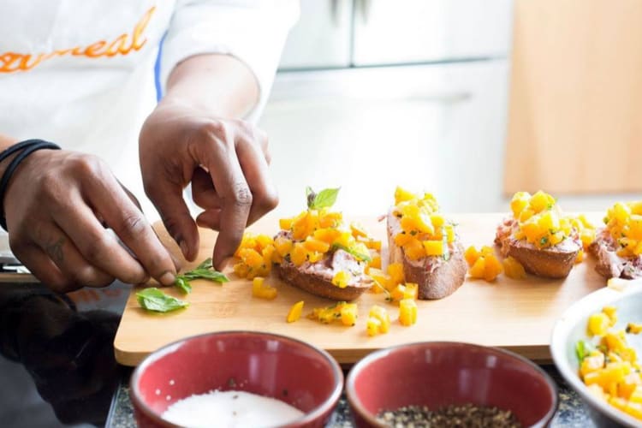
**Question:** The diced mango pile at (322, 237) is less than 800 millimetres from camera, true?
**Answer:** no

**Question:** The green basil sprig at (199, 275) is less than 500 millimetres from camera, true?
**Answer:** no

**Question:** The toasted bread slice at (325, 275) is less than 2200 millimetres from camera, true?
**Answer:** yes

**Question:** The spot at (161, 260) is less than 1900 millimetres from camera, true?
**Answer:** yes

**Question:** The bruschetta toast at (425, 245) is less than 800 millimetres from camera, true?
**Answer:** no

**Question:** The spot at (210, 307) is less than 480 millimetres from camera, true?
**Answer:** no

